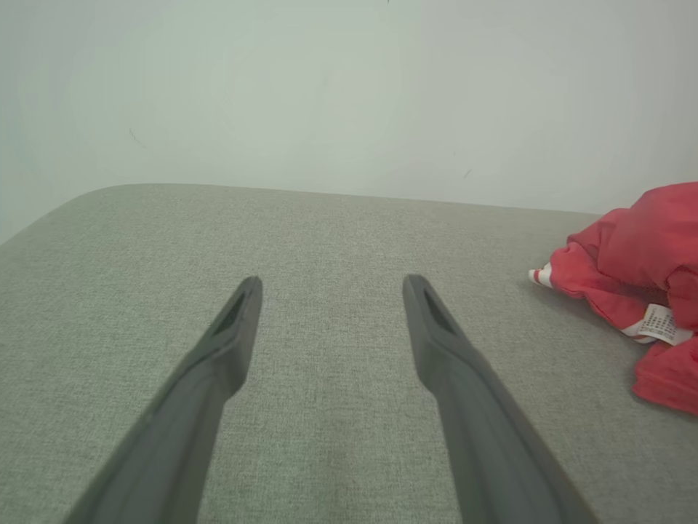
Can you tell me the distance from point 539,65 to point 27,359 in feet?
2.38

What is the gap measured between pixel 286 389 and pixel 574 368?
19.1cm

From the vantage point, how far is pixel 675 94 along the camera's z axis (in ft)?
1.97

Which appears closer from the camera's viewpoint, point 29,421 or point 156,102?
point 29,421

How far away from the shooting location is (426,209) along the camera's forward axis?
17.34 inches

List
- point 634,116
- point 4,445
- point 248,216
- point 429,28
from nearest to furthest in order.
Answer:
point 4,445, point 248,216, point 429,28, point 634,116

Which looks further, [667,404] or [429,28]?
[429,28]

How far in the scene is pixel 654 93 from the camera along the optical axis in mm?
598

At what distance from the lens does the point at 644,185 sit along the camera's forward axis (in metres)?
0.67

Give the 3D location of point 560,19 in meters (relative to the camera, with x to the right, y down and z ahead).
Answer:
(0.317, -0.364, 0.540)

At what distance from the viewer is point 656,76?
1.922 feet

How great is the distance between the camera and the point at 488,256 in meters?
0.34

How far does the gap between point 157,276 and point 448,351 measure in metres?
0.26

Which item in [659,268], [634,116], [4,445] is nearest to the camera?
[4,445]

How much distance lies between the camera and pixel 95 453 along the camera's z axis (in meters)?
0.16

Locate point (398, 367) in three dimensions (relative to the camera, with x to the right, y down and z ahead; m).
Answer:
(0.031, 0.067, 0.221)

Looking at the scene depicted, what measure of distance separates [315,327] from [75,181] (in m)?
0.63

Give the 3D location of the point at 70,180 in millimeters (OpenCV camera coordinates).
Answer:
(-506, -149, 602)

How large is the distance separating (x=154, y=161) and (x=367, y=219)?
1.422 ft

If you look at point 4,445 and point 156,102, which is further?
point 156,102

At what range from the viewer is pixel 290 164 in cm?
61.6

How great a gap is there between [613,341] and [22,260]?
1.604 ft

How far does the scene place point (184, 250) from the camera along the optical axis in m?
0.31
